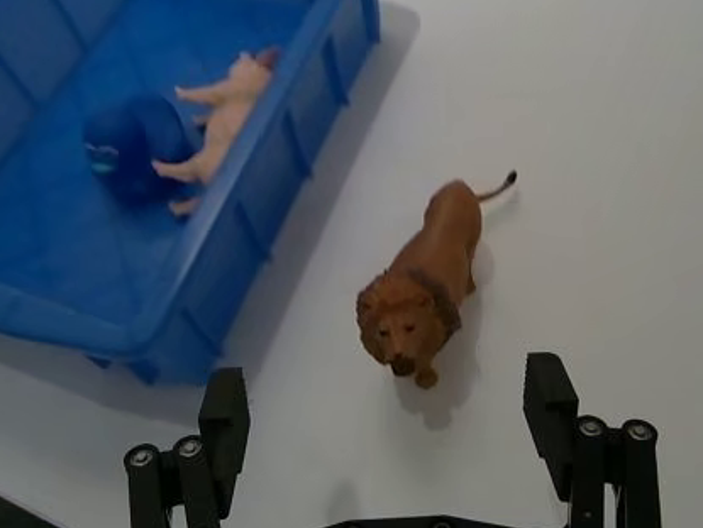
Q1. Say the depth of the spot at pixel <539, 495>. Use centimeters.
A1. The depth is 24.5 cm.

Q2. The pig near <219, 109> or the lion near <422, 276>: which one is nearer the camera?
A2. The lion is the nearer one.

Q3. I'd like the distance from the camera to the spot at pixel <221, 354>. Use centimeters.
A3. The depth is 28.2 cm.

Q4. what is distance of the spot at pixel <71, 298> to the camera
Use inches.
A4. 11.9 in from the camera.

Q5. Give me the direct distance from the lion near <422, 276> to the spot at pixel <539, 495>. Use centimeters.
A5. Best guess: 9.3 cm.

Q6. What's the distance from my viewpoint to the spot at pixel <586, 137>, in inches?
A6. About 12.3 in.

